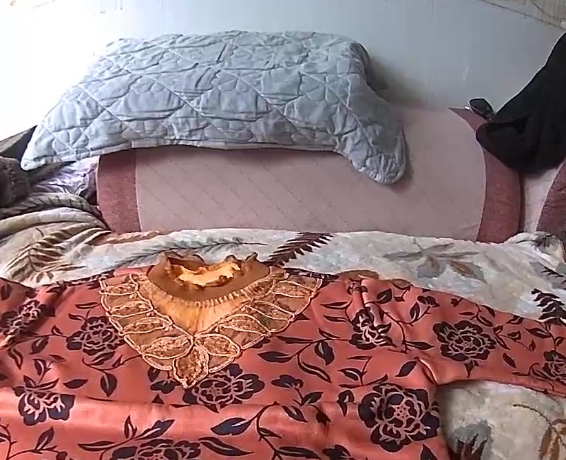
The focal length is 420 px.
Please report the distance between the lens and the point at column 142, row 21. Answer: 89 cm
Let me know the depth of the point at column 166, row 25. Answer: 89 cm
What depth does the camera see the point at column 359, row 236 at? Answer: 71 cm
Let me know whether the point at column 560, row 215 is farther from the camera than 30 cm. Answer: Yes
